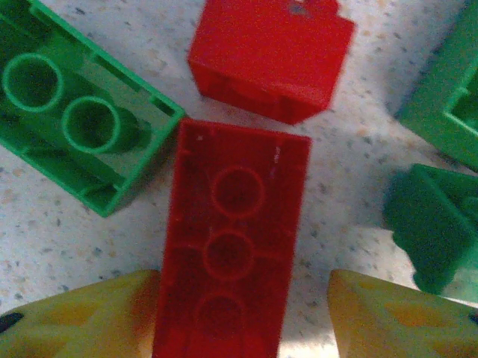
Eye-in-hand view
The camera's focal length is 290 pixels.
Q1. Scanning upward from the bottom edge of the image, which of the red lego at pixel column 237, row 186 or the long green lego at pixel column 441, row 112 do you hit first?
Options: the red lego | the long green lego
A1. the red lego

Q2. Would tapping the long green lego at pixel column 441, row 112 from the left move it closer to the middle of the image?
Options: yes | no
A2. no

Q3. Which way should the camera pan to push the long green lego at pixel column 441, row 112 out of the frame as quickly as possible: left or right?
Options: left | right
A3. left

